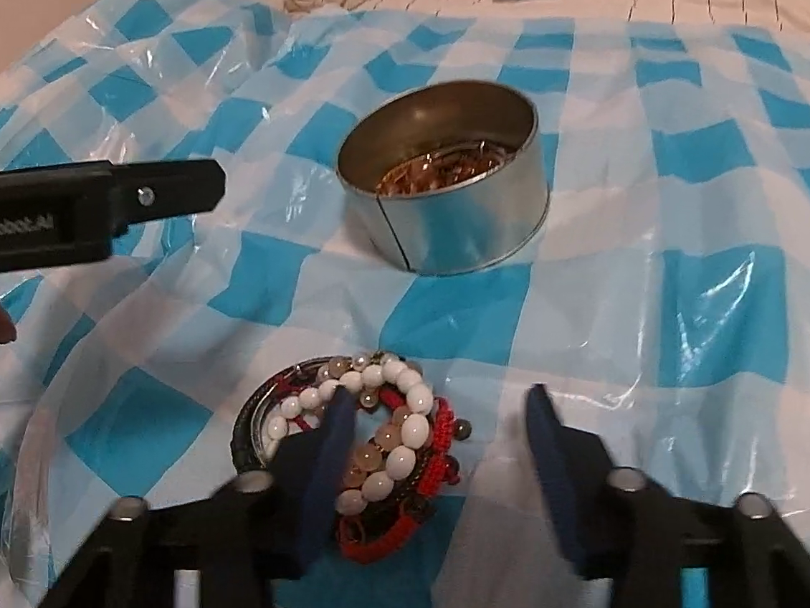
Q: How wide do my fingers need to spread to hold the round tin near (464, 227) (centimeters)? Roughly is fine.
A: 8 cm
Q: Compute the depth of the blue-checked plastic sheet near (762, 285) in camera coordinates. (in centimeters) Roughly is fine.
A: 13 cm
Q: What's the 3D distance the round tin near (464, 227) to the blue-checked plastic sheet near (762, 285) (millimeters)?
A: 122 mm
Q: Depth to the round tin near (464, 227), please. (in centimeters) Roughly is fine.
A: 18 cm
